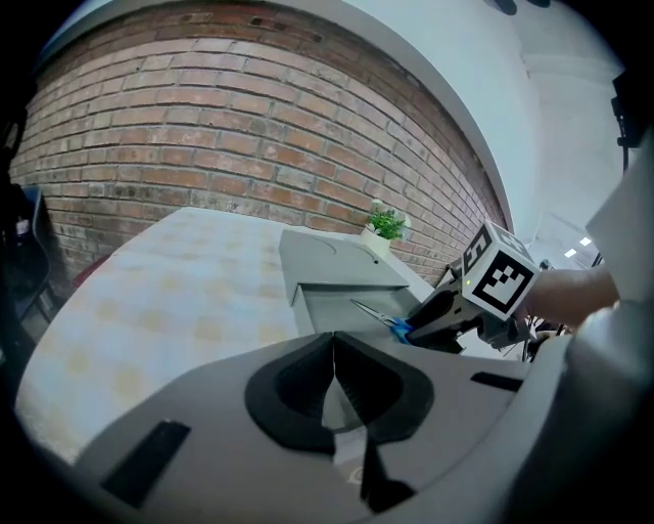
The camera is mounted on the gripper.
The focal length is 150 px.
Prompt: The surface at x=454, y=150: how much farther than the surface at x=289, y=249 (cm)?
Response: Estimated 28.7 cm.

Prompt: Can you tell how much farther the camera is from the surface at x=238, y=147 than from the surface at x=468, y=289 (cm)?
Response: Roughly 20.5 cm.

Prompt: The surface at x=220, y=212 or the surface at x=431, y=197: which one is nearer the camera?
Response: Should be the surface at x=220, y=212.

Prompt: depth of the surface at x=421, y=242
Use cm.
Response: Approximately 78.9 cm.

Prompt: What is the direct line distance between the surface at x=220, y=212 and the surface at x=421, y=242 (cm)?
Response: Roughly 92.6 cm in a straight line.

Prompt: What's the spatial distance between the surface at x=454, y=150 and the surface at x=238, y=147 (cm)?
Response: Roughly 92.9 cm in a straight line.

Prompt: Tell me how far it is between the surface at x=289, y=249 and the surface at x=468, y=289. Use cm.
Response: Roughly 26.0 cm in a straight line.

